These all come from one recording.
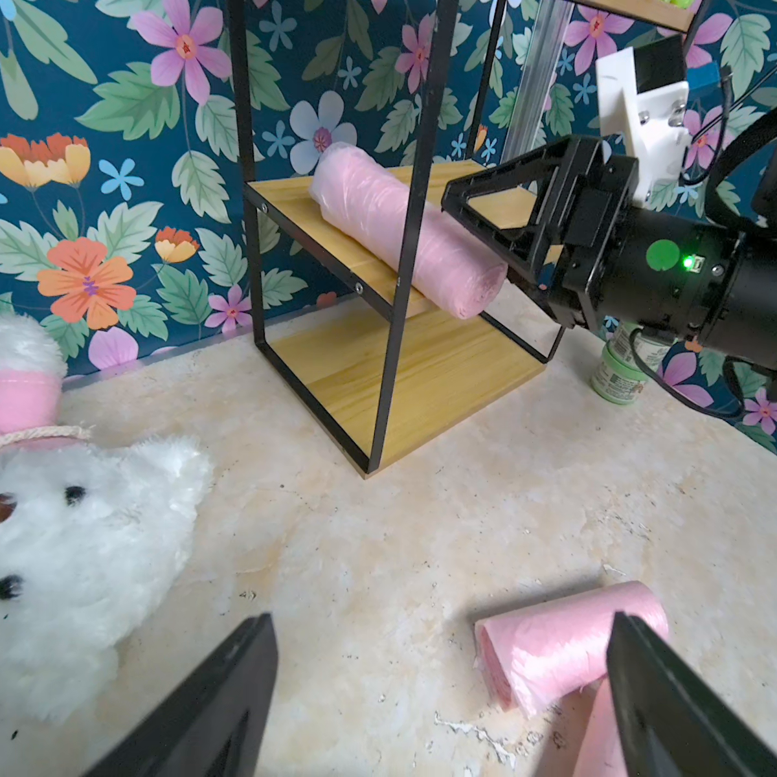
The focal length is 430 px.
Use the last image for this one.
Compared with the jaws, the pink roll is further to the right in the image.
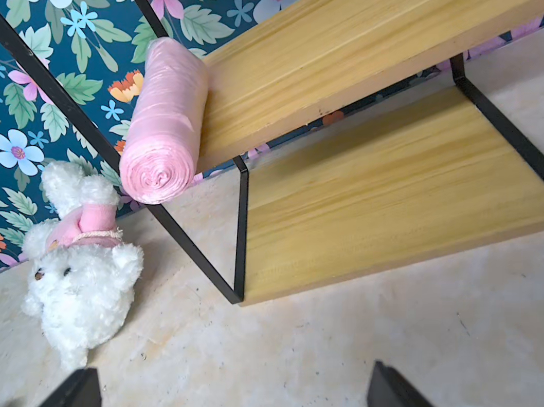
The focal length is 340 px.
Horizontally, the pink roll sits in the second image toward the left.
